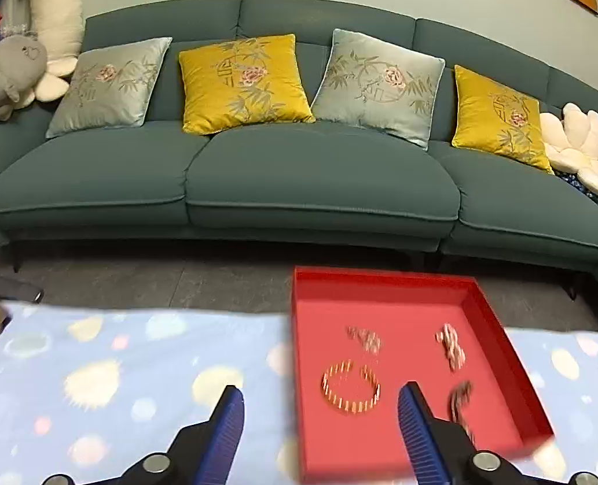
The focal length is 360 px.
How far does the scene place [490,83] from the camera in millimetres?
1181

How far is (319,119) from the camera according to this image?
118.5cm

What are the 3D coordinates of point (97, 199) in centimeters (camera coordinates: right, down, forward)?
(-51.8, -13.1, 82.3)

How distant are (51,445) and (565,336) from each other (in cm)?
66.4

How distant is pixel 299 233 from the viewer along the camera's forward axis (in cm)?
91.9

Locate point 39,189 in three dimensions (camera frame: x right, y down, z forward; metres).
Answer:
(-0.725, -0.182, 0.812)

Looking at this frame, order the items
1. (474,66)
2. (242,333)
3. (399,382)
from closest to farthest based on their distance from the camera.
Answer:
(399,382) < (242,333) < (474,66)

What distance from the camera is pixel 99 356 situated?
0.333 meters

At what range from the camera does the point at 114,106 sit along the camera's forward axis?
1.044 metres

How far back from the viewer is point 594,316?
1.054 m

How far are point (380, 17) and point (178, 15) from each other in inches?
31.66

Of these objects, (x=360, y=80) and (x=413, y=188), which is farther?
(x=360, y=80)

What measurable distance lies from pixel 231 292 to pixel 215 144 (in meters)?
0.425

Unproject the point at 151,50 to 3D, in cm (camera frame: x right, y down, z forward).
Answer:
(-53.7, -72.6, 110.3)

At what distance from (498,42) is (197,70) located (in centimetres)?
130.0

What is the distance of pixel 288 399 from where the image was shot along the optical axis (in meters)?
0.317

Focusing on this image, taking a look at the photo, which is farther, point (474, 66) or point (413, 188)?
point (474, 66)

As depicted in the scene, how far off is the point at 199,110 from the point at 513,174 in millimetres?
1011

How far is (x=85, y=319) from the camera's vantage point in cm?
37.3

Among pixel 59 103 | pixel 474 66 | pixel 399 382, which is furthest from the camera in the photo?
pixel 474 66

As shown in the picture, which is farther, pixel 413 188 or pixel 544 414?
pixel 413 188

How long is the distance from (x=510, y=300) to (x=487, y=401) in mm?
938

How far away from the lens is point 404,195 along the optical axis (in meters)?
0.866
